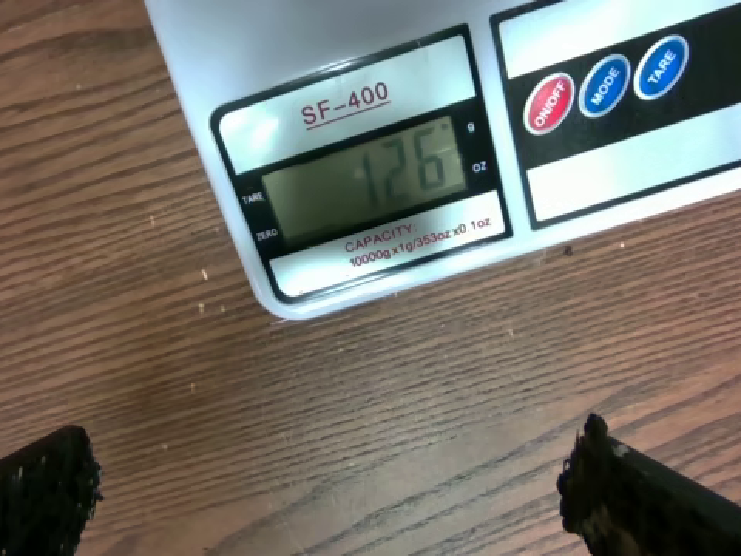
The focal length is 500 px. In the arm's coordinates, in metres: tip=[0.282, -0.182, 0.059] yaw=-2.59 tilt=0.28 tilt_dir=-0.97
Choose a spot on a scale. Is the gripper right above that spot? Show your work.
Scale: pixel (434, 136)
Where the gripper would land: (342, 347)
Error right in the picture ~ 0.023 m
Error up in the picture ~ 0.064 m
Picture right, in the arm's axes = (cos(yaw), sin(yaw)) = (cos(-2.59), sin(-2.59)) = (-0.852, -0.524)
Picture up, in the arm's axes = (-sin(yaw), cos(yaw)) = (0.524, -0.852)
Move = error right * picture right + error up * picture up = 0.023 * (-0.852, -0.524) + 0.064 * (0.524, -0.852) = (0.014, -0.067) m
Goal = tip + move = (0.282, -0.182) + (0.014, -0.067) = (0.296, -0.249) m
Distance to move = sqrt(0.014**2 + (-0.067)**2) = 0.068 m
Lined up (within 0.02 m)? 0.068 >= 0.02, so no
